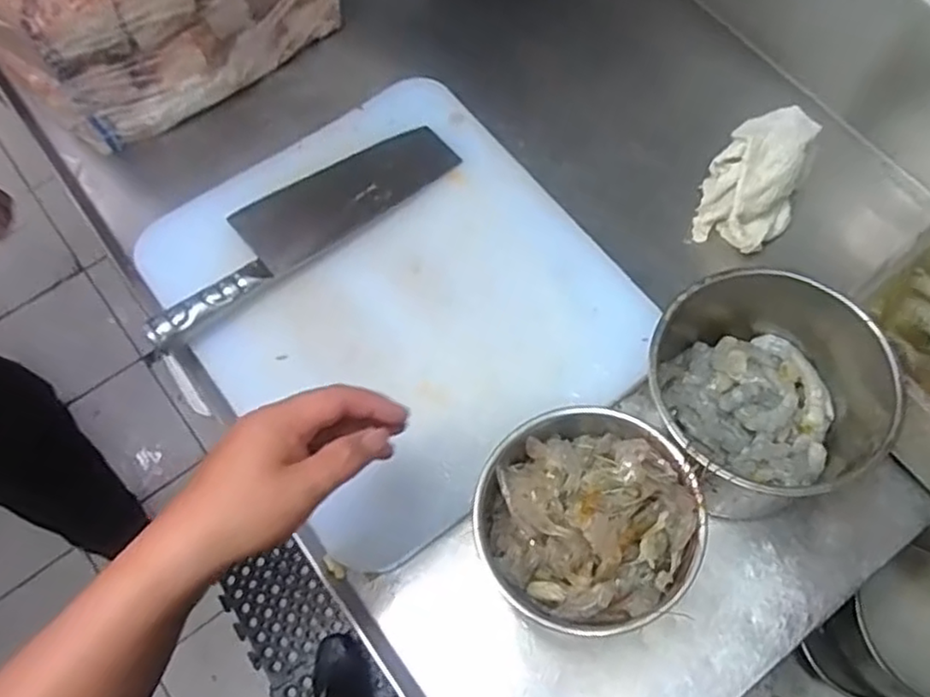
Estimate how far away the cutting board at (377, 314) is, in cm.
60.6
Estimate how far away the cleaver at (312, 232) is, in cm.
60.9
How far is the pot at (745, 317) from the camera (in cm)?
53.2
